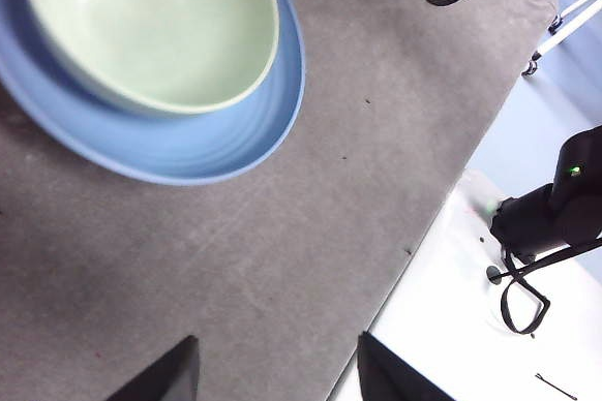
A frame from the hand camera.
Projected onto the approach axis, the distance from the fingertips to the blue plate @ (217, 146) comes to 27.4 cm.
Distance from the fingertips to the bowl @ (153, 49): 32.6 cm.
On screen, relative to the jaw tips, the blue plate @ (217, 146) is higher.
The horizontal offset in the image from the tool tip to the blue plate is 5.1 cm left.
